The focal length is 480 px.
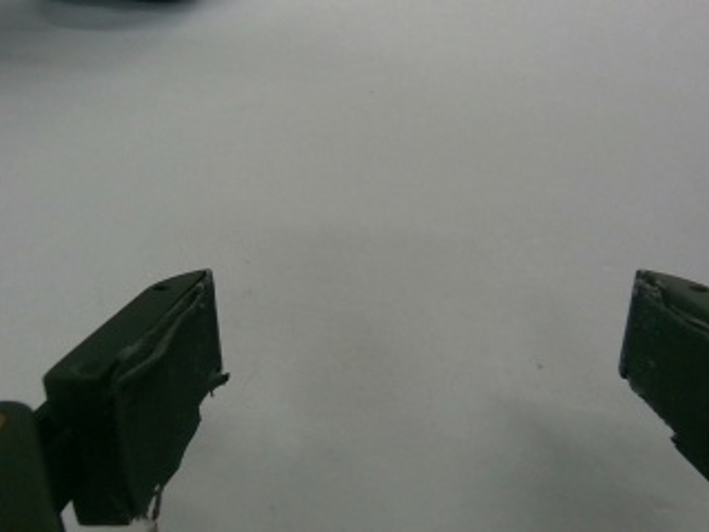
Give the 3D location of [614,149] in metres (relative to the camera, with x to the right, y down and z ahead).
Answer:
(0.104, -0.047, 0.187)

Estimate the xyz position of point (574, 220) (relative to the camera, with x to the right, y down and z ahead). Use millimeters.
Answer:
(78, -16, 167)

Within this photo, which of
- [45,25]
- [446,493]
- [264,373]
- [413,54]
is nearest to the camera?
[446,493]

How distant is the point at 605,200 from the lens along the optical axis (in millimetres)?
171

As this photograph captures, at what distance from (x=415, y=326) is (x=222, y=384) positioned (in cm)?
5.8

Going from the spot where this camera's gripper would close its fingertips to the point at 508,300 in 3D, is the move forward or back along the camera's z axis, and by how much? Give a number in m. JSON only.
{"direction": "forward", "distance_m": 0.037}

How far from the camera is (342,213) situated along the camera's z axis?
0.173 metres

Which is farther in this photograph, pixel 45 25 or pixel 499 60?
pixel 45 25

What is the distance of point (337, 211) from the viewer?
0.570ft

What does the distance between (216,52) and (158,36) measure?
39 mm

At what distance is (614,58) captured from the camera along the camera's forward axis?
22.6 centimetres

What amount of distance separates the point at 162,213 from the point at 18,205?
2.18 inches

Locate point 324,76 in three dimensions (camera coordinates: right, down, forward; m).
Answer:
(-0.014, -0.090, 0.228)

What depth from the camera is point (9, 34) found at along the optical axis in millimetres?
264

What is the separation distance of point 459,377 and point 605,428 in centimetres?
4.0

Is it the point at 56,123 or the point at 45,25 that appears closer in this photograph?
the point at 56,123

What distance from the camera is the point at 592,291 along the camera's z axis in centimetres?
14.9

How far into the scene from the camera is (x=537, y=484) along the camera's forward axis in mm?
117

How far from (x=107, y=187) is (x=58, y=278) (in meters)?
0.043

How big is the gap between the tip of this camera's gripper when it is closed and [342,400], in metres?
0.039

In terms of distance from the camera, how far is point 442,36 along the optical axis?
24.7 cm

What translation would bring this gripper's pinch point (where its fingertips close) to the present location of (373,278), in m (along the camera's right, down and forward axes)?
(-0.008, -0.005, 0.044)

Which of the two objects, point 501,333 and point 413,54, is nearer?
point 501,333

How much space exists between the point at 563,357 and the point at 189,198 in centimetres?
13.9

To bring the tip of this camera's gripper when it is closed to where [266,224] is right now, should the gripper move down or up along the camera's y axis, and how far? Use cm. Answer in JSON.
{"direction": "up", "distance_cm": 2.3}

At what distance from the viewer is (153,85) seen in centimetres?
22.9

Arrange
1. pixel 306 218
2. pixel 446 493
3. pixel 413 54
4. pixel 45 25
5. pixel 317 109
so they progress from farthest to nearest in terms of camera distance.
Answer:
pixel 45 25
pixel 413 54
pixel 317 109
pixel 306 218
pixel 446 493
